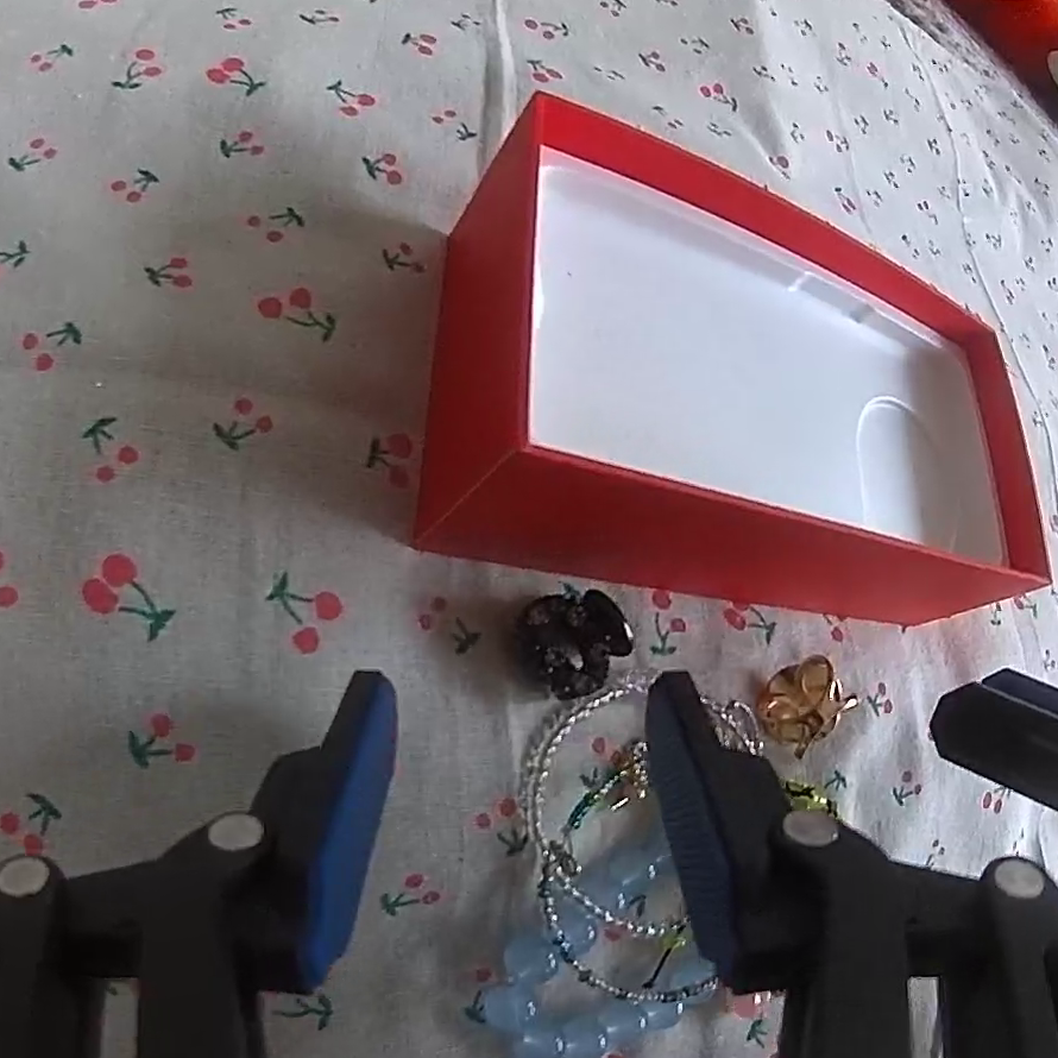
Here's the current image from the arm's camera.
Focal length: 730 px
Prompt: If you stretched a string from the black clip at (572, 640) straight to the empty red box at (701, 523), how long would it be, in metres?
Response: ~0.037 m.

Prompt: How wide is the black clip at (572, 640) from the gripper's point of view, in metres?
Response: ~0.023 m.

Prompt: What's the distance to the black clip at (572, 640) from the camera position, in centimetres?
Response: ~15.1 cm.

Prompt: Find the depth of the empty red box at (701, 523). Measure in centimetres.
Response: ~13.7 cm.

